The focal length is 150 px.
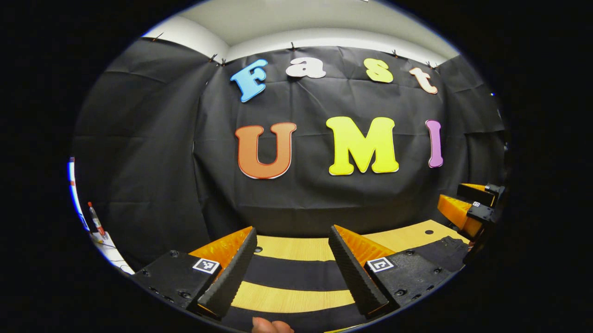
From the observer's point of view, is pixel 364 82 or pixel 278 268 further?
pixel 364 82

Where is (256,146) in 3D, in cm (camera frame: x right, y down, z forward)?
(-18.7, -12.4, 68.0)

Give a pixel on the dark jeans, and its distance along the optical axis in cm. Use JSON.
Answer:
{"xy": [292, 274], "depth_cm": 30.8}

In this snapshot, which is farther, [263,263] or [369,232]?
[369,232]

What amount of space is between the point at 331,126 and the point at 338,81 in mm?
356

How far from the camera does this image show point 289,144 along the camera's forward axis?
2.184 feet

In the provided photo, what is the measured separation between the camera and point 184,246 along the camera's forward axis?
520 millimetres

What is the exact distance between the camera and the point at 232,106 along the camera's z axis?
72.1cm

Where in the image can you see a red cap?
(90, 204)

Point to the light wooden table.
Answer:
[287, 298]

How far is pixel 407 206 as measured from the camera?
58.6 centimetres

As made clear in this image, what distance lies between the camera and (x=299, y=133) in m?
0.67

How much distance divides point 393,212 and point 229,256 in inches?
29.94

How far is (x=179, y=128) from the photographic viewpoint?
1.903ft

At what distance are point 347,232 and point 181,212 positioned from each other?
2.574 ft

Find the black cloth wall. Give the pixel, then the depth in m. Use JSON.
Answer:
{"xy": [324, 199], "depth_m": 0.628}

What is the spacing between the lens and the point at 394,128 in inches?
24.21

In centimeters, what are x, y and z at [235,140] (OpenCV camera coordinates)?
(-31.6, -17.1, 71.3)

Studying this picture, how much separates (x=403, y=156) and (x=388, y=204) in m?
0.28

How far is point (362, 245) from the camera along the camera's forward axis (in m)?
0.09
